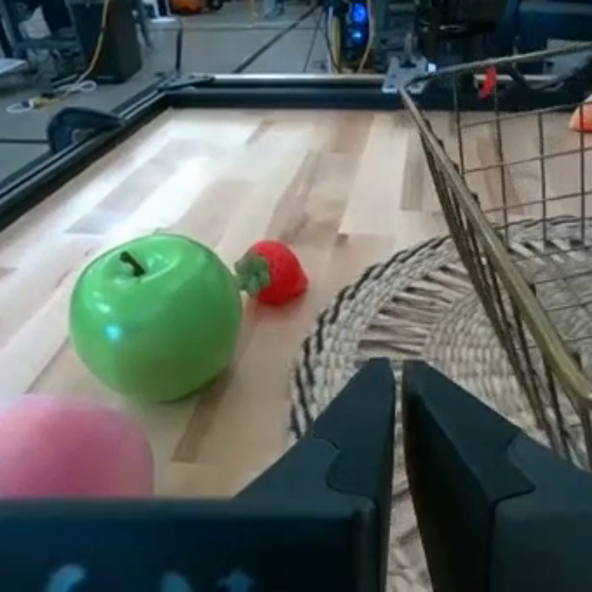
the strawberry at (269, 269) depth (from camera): 0.316 m.
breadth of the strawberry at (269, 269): 0.037 m.
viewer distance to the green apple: 0.234 m.
